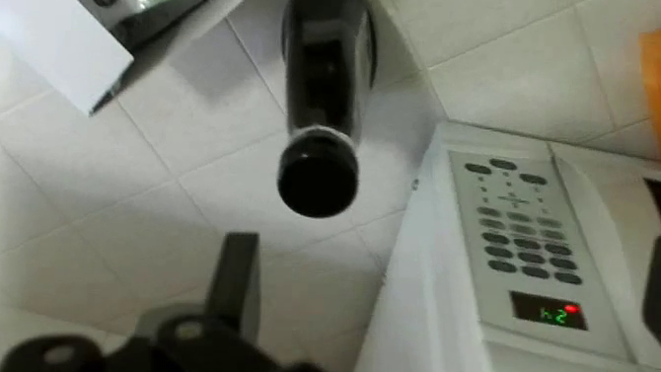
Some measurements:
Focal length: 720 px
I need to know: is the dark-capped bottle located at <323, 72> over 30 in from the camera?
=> Nope.
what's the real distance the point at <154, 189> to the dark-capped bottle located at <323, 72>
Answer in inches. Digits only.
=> 9.5
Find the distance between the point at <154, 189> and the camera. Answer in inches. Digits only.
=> 23.3
